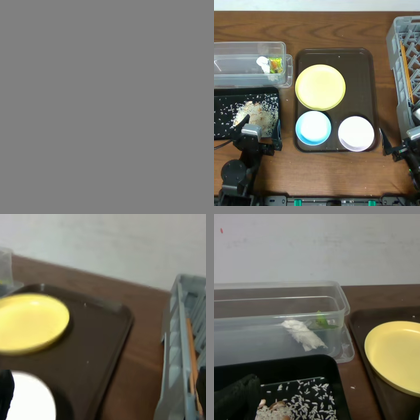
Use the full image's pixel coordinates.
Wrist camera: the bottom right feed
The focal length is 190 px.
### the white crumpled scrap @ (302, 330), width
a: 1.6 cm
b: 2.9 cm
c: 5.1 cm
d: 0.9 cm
b: 2.9 cm

